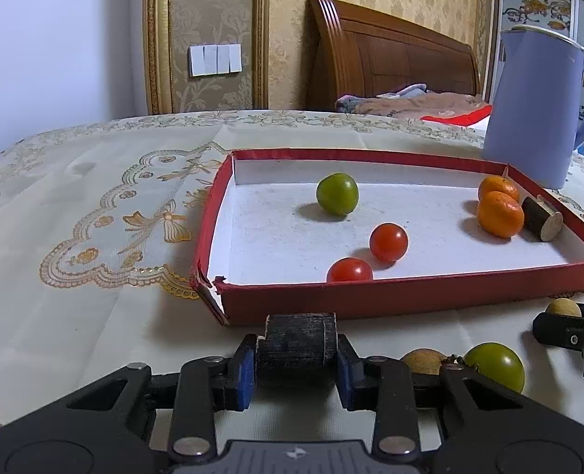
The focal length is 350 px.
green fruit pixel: <337, 194>
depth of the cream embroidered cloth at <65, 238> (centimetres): 24.9
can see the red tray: YES.
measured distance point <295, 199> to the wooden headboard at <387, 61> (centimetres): 137.4
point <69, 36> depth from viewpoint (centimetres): 65.0
